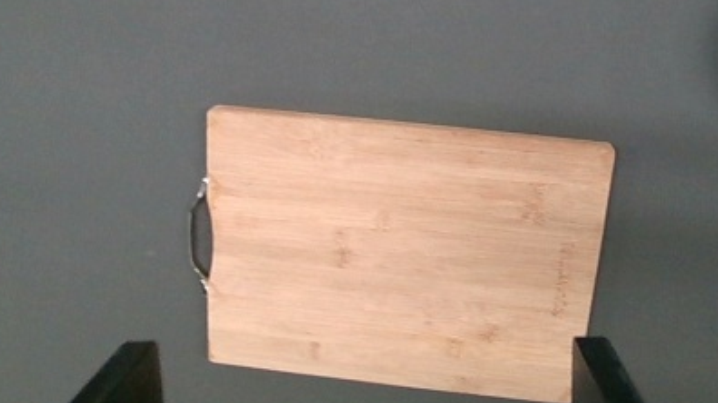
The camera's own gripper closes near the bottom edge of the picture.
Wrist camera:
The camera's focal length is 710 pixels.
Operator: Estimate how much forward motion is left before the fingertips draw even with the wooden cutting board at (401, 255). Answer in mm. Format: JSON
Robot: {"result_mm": 425}
